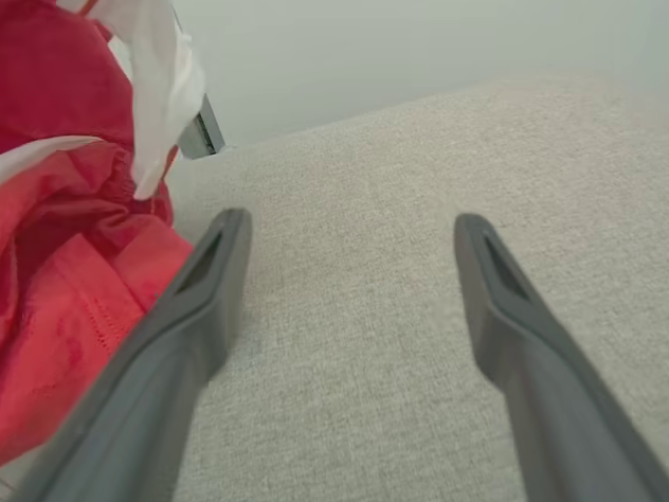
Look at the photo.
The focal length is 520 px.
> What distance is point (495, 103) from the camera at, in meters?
0.408 meters
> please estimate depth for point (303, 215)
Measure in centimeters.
32.8 centimeters
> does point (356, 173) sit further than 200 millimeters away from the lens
yes
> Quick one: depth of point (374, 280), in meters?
0.266 meters
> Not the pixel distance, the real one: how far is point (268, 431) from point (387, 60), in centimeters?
58.6 centimeters
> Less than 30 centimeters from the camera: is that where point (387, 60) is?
no
